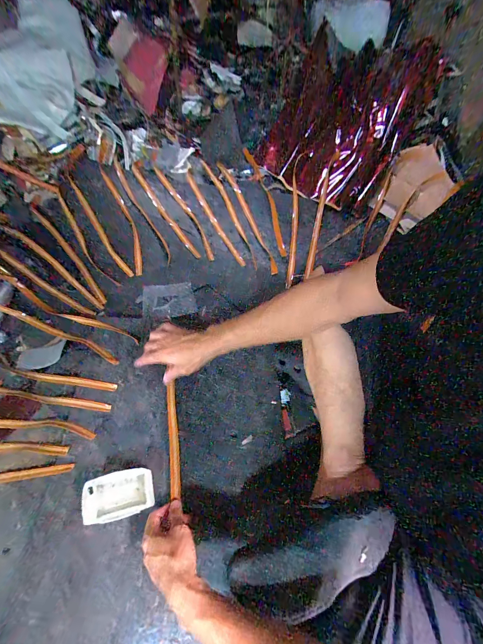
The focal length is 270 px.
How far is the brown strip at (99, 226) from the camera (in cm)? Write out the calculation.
Endpoints: (67, 177), (131, 277)
Real span ≈ 33.1 cm
Apparent span = sqrt((131 - 67)^2 + (277 - 177)^2) = 119 px
Depth = focal length * real span / apparent span = 270 * 33.1 / 119 = 75.1 cm
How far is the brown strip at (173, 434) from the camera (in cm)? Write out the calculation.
Endpoints: (171, 383), (176, 500)
Real span ≈ 22.0 cm
Apparent span = sqrt((176 - 171)^2 + (500 - 383)^2) = 117 px
Depth = focal length * real span / apparent span = 270 * 22.0 / 117 = 50.8 cm
